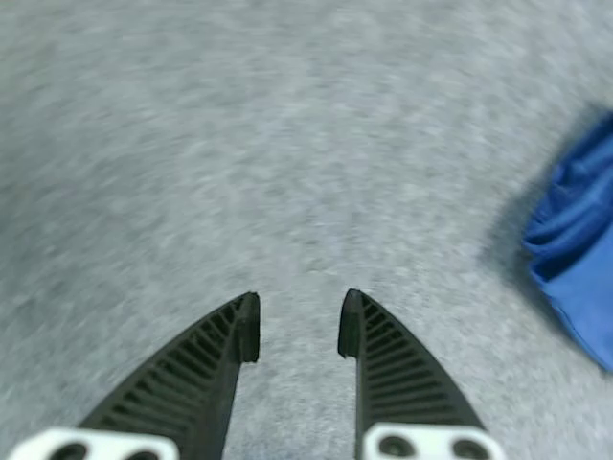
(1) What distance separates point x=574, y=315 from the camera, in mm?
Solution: 238
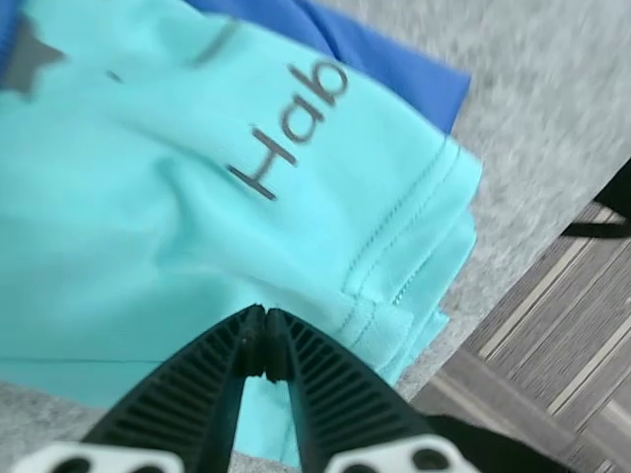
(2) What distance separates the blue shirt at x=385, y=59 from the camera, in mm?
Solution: 177
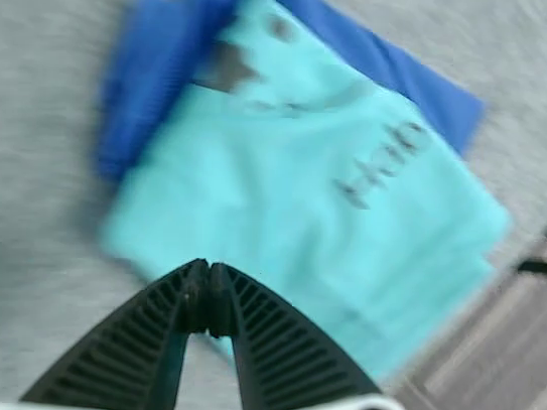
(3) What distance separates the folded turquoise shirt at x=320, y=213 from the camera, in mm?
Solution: 221
